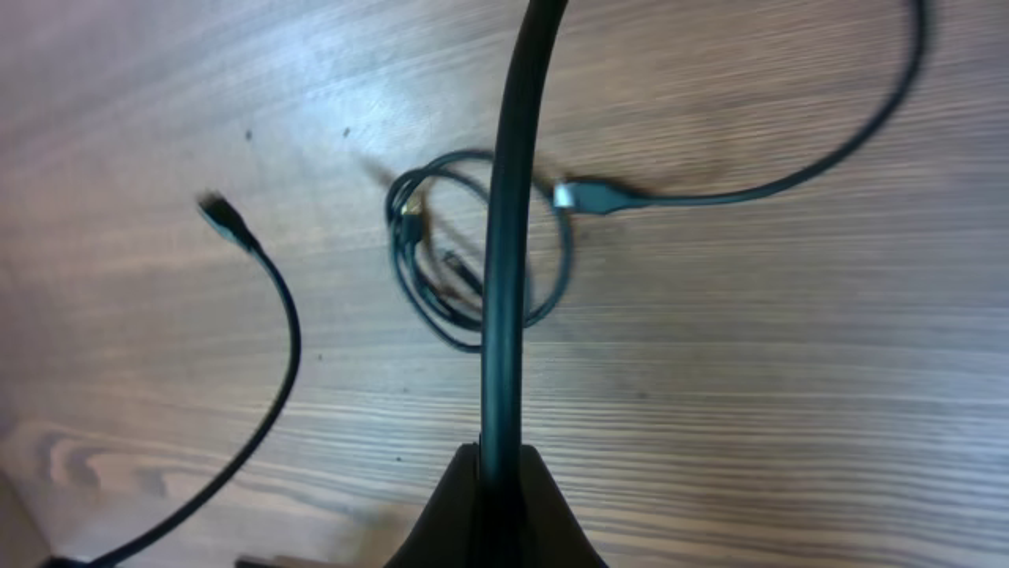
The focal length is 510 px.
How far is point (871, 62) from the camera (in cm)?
23.8
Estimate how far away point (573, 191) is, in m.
0.30
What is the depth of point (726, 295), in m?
0.30
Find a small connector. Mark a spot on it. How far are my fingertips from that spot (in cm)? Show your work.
Where the fingertips would meet: pixel (498, 470), depth ≈ 9.5 cm
Small connector: pixel (587, 196), depth ≈ 30.1 cm
Ahead = object depth - fingertip depth = 30.1 - 9.5 = 20.6 cm
Right of the fingertips ≈ 5.2 cm
Down from the fingertips ≈ -8.6 cm
Straight-line distance = √(ahead² + right² + down²) = √(20.6² + 5.2² + (-8.6)²) = 22.9 cm
